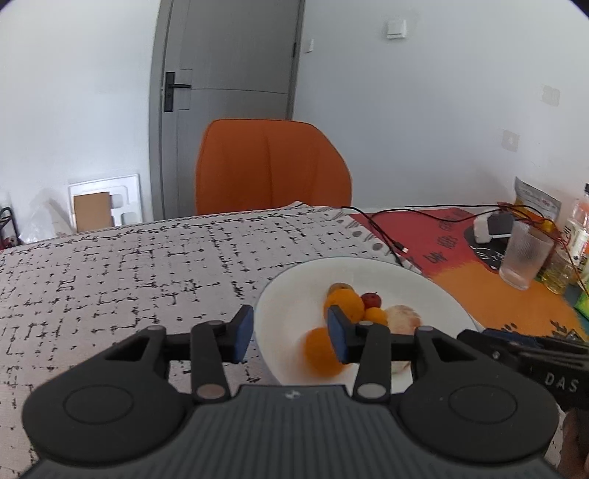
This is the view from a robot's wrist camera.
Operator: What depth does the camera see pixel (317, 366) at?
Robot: about 7.6 inches
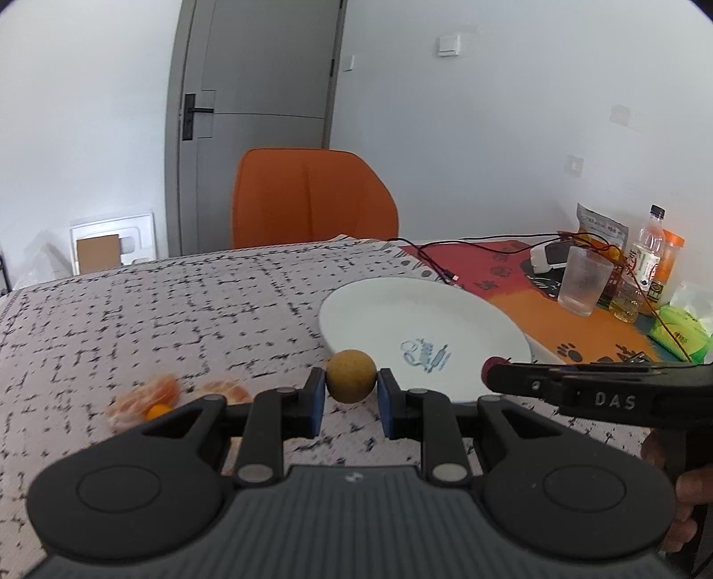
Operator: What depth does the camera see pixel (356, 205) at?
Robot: about 34.9 inches
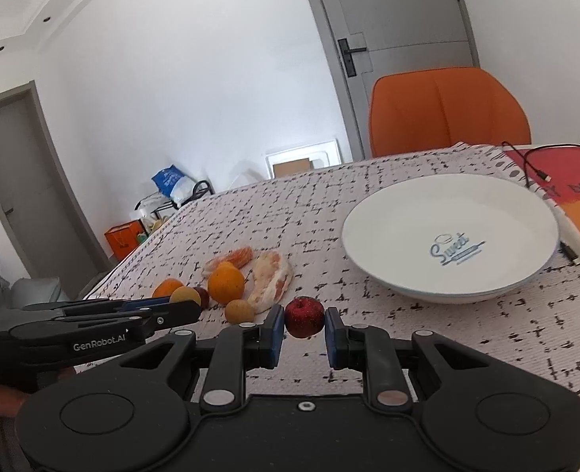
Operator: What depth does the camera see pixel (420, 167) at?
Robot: about 17.1 inches
